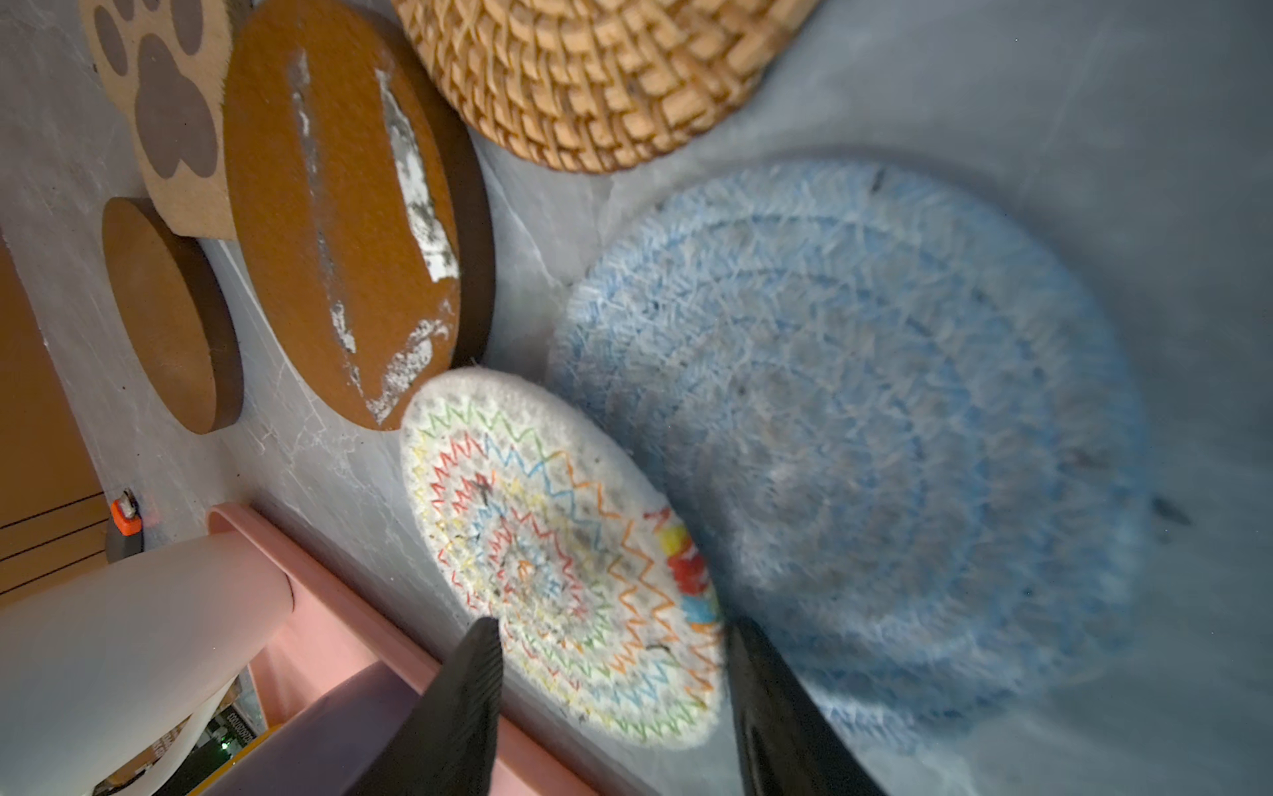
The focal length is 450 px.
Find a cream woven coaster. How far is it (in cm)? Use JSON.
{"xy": [550, 551], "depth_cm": 10.6}
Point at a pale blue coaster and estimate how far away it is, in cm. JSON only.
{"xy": [895, 414], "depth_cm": 7.4}
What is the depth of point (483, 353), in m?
0.123
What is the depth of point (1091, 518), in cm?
6.3
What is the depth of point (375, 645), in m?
0.182
